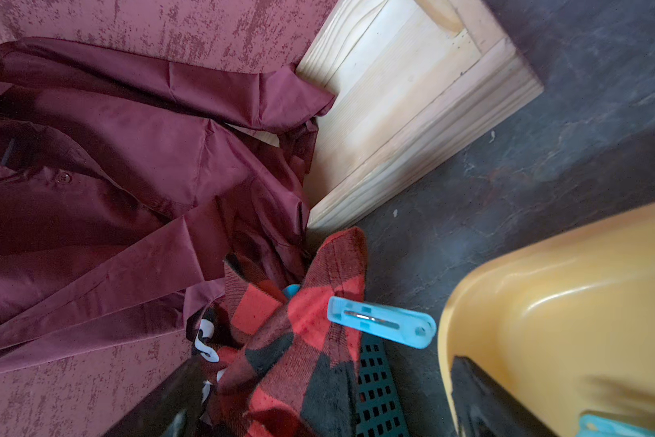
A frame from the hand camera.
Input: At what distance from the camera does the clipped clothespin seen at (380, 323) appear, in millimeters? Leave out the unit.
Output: 137
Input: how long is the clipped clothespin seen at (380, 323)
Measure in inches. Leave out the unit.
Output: 2.3
